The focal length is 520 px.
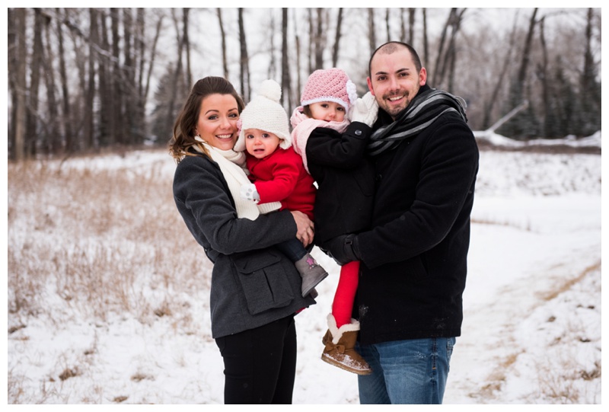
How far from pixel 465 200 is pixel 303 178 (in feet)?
2.62

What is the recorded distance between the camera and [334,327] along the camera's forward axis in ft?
8.55

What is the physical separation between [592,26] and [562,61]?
3.90m

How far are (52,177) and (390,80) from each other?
952cm

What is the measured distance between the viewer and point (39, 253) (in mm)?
6891

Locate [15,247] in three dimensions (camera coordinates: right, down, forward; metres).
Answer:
(-3.95, 0.57, 7.09)

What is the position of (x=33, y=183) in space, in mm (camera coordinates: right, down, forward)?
(-4975, -419, 9508)

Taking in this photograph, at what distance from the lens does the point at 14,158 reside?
13.0 m

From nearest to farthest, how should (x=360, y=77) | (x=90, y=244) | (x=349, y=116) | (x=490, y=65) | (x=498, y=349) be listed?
(x=349, y=116) → (x=498, y=349) → (x=90, y=244) → (x=360, y=77) → (x=490, y=65)

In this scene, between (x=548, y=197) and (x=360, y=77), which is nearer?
(x=548, y=197)

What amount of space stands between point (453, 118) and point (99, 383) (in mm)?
4120

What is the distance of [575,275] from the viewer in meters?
7.49

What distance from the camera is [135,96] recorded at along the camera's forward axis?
39.2 ft

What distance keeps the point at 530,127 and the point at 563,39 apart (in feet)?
36.5

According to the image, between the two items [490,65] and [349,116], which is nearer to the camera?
[349,116]

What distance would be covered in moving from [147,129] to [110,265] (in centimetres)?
2219

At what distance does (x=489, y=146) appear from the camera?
20.7m

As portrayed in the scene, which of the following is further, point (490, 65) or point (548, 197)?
point (490, 65)

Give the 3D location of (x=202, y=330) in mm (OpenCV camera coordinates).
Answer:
(-1152, 1407, 5879)

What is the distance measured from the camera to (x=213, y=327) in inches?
95.4

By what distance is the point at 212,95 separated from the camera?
2.60 metres

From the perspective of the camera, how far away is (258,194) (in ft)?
7.80

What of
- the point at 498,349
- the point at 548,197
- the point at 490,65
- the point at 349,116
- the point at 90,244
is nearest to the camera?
the point at 349,116
